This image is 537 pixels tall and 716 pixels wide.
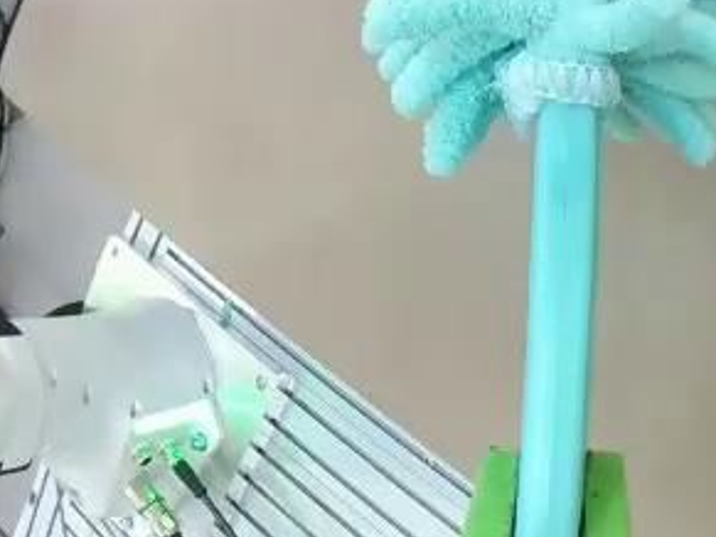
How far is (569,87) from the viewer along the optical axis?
11.5cm

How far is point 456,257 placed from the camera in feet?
1.622

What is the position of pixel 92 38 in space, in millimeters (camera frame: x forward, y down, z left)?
(716, -189, 226)

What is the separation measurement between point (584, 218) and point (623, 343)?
0.334m

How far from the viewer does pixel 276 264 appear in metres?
0.580

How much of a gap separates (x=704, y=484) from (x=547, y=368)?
1.088 feet

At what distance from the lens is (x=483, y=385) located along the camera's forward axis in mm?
483

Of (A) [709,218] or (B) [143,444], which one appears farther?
(B) [143,444]

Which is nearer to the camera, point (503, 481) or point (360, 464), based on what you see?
point (503, 481)

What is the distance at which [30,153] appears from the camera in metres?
2.172

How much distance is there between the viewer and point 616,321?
17.17 inches

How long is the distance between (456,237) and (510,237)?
0.114ft

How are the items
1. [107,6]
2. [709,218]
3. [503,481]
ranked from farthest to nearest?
[107,6], [709,218], [503,481]

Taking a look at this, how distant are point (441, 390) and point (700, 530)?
0.164m

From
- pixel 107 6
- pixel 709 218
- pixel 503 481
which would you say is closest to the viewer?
pixel 503 481

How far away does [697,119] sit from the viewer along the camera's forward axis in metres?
0.127

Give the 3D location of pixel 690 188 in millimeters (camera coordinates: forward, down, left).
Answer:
(411, -39, -159)

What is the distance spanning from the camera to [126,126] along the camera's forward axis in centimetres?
68.2

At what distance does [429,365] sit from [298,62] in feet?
0.695

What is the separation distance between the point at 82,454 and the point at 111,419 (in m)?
0.039

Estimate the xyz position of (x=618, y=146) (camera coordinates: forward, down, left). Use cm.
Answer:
(43.3, -6.1, -13.0)

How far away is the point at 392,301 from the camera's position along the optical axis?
0.522 m
